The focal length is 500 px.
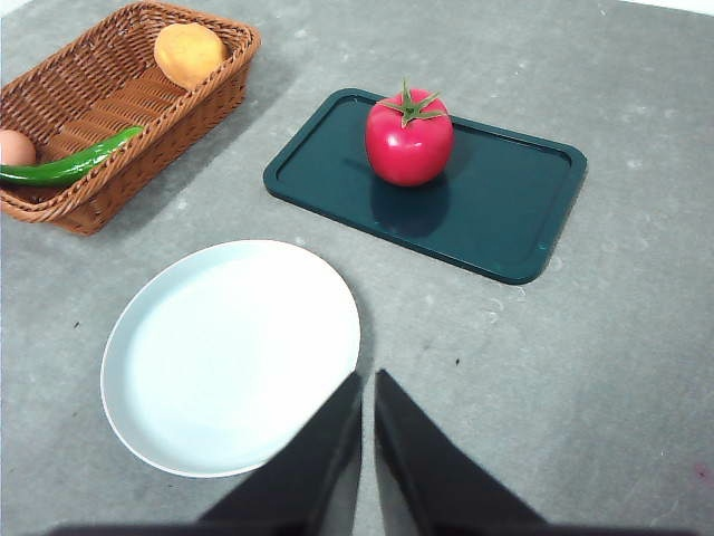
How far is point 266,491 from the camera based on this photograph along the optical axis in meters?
0.073

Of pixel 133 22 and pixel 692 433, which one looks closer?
pixel 692 433

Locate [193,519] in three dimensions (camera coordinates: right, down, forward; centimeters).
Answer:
(-10.7, 15.7, 31.3)

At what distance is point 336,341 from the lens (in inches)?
14.37

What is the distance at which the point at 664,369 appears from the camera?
0.346 meters

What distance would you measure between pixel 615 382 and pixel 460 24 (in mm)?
465

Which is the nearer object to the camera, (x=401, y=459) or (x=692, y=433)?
(x=401, y=459)

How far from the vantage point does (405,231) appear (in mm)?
428

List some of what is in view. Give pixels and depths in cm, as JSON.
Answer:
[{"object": "basket", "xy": [111, 112], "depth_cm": 54.8}, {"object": "tomato", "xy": [408, 141], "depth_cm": 40.5}, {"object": "dark tray", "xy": [512, 212], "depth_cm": 43.1}, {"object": "white plate", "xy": [229, 352], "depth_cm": 37.3}]

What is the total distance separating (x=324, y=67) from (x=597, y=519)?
0.510 metres

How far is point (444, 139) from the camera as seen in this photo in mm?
415

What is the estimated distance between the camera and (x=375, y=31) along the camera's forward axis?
0.619 meters

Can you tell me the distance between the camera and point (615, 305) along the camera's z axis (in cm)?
37.8

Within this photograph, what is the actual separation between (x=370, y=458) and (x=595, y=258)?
23.6 centimetres

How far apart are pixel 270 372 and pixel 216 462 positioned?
0.068 metres

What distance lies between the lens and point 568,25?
595mm

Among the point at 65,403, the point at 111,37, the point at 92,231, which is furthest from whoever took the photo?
the point at 111,37

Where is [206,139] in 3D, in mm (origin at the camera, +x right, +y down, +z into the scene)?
(-165, -133, 525)
